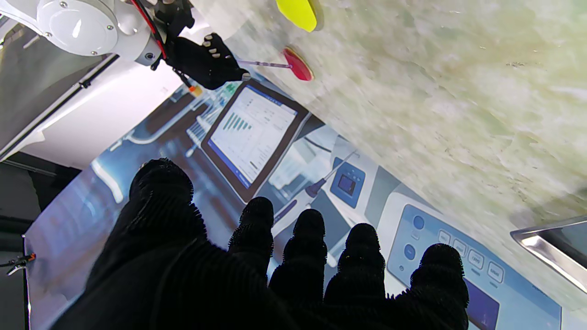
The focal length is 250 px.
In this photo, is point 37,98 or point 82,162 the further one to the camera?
point 82,162

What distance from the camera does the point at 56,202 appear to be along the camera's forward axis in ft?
3.742

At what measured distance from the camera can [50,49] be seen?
1.556m

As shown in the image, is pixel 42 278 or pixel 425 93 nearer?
pixel 425 93

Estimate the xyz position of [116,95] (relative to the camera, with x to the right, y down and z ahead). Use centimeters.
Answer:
(-102.6, -40.3, 146.4)

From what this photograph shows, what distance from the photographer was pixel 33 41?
5.583ft

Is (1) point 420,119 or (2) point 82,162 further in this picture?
(2) point 82,162

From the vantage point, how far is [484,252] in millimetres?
542

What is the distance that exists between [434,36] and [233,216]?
74.4 cm

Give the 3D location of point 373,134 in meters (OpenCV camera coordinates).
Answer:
(0.164, -0.059, 0.495)

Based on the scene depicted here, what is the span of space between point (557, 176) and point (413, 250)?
42.4 cm

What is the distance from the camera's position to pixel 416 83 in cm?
25.9

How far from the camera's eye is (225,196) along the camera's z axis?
86.8 cm

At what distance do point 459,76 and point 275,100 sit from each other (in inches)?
32.71

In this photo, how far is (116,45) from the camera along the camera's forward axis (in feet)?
1.059

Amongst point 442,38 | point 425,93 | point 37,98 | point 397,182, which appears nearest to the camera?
point 442,38

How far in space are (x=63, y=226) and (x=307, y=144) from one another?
1108 mm

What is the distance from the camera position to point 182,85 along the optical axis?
3.898 ft

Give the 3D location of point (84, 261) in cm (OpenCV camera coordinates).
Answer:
(-78.4, 37.0, 94.3)

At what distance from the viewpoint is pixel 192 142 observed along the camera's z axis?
106.8 centimetres

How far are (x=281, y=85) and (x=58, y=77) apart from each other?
1.348 m

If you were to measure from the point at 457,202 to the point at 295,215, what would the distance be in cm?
41.7

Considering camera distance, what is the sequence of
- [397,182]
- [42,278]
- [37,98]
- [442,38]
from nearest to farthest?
[442,38] < [397,182] < [42,278] < [37,98]
